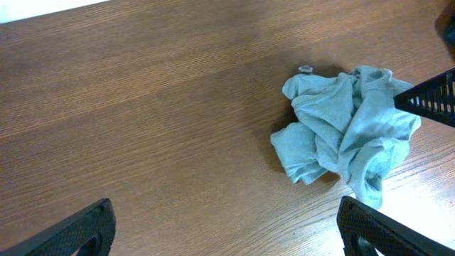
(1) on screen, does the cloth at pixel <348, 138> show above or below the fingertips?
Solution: above
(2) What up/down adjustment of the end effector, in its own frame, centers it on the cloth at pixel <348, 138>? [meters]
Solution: 0.056 down
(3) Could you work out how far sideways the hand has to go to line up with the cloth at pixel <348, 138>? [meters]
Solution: 0.141 right
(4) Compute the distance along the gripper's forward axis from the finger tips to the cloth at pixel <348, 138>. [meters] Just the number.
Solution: 0.165
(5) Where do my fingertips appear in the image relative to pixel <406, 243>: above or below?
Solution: above
